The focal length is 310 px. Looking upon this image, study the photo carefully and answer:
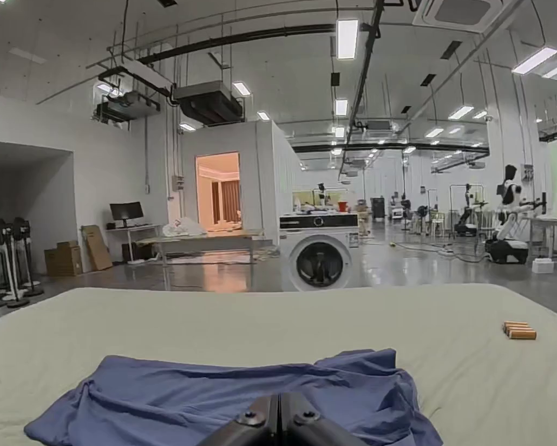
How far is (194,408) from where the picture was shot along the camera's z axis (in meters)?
0.439

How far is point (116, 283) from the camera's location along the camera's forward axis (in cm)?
419.1

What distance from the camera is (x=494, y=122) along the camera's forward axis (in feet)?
19.288

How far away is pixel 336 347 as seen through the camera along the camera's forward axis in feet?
2.191

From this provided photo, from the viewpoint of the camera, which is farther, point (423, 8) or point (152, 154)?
point (152, 154)

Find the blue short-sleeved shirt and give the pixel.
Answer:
(231, 415)

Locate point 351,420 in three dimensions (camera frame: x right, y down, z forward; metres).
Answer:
(0.107, 0.285, 0.377)

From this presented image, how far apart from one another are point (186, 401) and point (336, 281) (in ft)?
6.270

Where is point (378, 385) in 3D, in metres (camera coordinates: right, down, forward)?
(0.174, 0.277, 0.463)

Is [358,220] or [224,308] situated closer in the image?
[224,308]

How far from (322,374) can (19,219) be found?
493.6cm

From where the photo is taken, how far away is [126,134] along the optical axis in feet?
21.590

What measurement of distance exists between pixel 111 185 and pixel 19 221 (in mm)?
2696

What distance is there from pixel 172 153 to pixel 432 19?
6096 millimetres

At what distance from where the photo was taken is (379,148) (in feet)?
26.527

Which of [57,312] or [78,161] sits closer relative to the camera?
[57,312]

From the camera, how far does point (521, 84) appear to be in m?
5.377

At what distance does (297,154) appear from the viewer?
8.577 m
